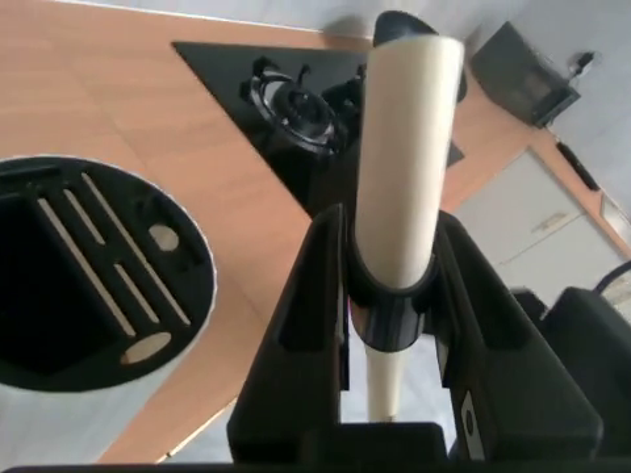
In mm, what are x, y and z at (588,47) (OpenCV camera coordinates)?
(1157, -803, 1722)

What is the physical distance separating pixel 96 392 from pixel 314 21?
1005 mm

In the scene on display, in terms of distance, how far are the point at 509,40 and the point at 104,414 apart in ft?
5.97

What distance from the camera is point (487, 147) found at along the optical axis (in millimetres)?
1268

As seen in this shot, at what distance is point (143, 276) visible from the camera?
0.811 ft

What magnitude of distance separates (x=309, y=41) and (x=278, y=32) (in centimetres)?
8.2

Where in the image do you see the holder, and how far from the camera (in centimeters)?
(66, 263), 23.0 centimeters

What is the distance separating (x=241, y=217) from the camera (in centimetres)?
59.4

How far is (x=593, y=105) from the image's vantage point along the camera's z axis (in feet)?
5.85

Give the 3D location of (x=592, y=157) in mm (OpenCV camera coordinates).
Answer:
(1261, -364, 1849)

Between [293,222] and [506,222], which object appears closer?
[293,222]

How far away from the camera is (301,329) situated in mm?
80

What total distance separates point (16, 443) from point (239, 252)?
14.13 inches

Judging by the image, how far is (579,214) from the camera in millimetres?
1657

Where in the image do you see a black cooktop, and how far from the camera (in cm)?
[289, 97], 81.1 cm

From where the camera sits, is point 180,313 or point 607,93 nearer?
point 180,313

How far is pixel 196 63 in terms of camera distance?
29.07 inches

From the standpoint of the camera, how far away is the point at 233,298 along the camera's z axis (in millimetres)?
509

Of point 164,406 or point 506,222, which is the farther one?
point 506,222
